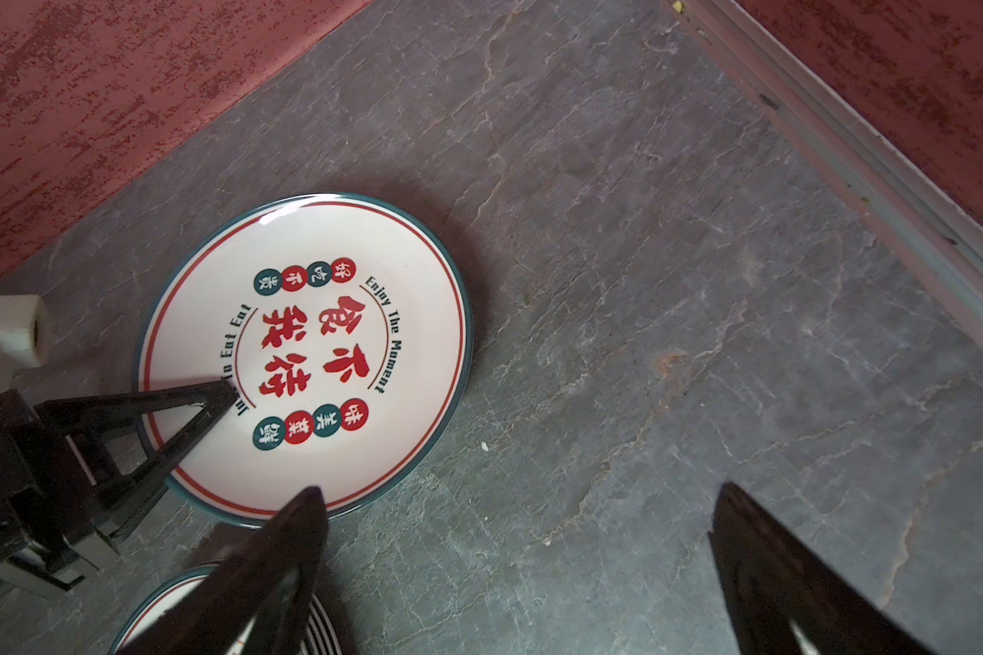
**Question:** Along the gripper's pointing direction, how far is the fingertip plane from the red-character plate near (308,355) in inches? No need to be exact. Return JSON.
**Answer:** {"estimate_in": 7}

